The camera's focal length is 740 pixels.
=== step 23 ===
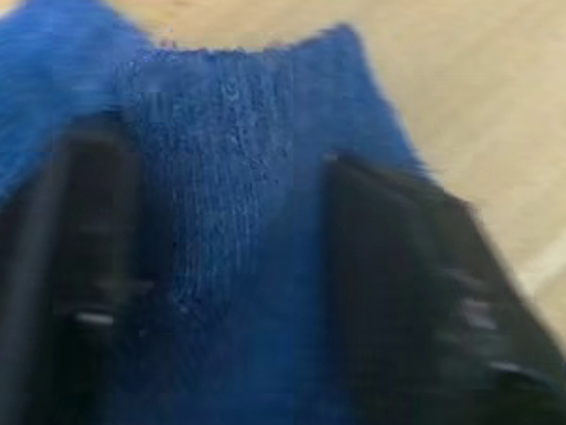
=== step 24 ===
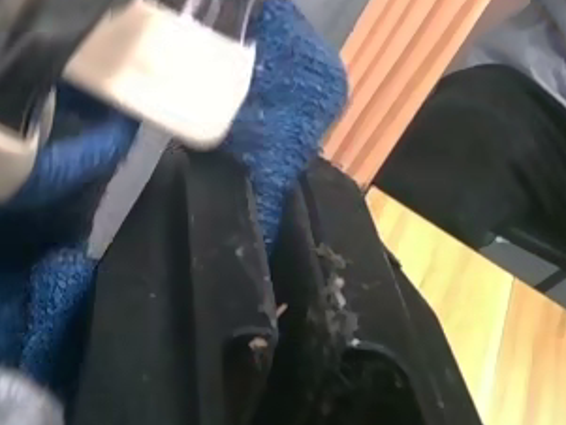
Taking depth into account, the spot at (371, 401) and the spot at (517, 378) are 15.3 inches apart.
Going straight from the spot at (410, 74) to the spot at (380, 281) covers 10.8 inches.
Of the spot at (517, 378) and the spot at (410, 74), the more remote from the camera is the spot at (517, 378).
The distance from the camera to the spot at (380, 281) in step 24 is 2.8 inches.
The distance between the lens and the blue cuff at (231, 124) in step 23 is 3.9 inches.
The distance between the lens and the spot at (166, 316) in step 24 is 2.5 inches.
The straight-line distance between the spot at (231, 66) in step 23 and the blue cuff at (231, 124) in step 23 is 0.4 inches.
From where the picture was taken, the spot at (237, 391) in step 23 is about 3.7 inches away.
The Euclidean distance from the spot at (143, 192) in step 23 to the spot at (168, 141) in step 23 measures 0.3 inches.
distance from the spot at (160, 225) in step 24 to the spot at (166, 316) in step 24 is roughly 0.4 inches
